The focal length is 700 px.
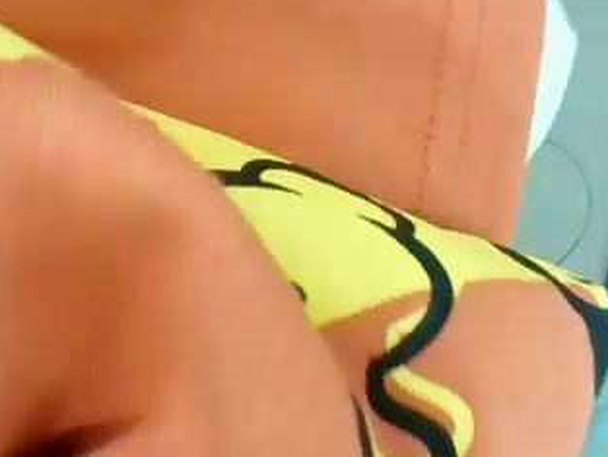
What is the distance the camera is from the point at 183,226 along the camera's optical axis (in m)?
0.081

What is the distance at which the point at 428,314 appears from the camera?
0.093 metres

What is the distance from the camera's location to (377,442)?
0.087 meters

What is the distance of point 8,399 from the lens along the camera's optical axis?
0.079 metres

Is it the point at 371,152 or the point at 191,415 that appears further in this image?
the point at 371,152

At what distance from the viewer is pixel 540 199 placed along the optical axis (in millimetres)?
318

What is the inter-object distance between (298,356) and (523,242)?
0.853 ft

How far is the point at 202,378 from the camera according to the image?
81mm

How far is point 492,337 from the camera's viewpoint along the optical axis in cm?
9.3

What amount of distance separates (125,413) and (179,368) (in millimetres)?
10

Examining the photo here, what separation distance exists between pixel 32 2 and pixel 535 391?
100 millimetres

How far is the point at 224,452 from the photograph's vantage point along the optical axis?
81 mm

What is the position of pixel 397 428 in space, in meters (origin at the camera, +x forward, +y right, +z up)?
(0.087, 0.012, -0.025)

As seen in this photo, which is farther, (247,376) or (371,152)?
(371,152)

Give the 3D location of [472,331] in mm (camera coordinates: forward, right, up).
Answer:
(93, 23, -14)

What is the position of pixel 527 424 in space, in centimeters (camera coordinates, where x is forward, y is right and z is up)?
(9.1, 3.1, -2.6)

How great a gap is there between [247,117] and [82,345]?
0.054 m

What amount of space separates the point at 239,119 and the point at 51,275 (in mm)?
53

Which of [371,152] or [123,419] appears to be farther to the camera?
[371,152]

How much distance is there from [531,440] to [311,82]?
0.222 feet

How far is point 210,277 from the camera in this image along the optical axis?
8.2 cm
